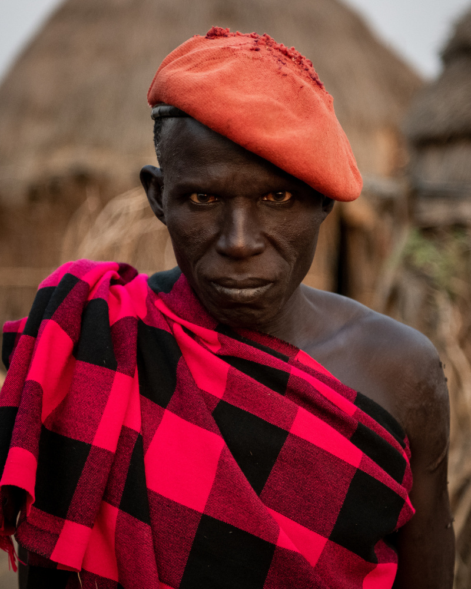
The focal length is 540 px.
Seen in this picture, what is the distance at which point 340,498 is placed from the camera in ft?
4.22

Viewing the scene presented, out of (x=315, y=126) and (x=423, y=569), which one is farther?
(x=423, y=569)

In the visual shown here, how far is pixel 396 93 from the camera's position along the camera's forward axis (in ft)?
31.9

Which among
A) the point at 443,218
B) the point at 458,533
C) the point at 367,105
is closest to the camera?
the point at 458,533

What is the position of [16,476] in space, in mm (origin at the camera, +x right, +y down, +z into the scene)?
(-477, 397, 1174)

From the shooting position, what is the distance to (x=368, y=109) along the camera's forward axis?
29.8 ft

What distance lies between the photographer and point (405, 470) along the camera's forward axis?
1386mm

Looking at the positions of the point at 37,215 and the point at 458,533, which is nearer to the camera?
the point at 458,533

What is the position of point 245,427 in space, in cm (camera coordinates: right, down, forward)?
(2, 32, 129)

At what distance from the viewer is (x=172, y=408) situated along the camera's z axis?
4.22ft

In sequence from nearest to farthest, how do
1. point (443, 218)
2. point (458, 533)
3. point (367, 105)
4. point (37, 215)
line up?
point (458, 533) → point (443, 218) → point (37, 215) → point (367, 105)

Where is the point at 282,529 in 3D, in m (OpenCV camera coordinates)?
(0.11, 0.54, 1.23)

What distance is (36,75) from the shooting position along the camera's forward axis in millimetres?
9008

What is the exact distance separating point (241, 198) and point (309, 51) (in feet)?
30.5

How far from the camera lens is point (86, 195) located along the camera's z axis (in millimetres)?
6934

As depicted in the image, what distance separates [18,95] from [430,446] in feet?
30.6

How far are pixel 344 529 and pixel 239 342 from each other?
1.67 feet

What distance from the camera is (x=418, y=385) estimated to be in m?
1.42

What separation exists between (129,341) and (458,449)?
254 cm

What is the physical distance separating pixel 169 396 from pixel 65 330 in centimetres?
30

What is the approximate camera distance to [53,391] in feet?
4.15

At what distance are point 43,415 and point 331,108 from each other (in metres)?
0.99

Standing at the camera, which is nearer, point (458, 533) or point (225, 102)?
point (225, 102)
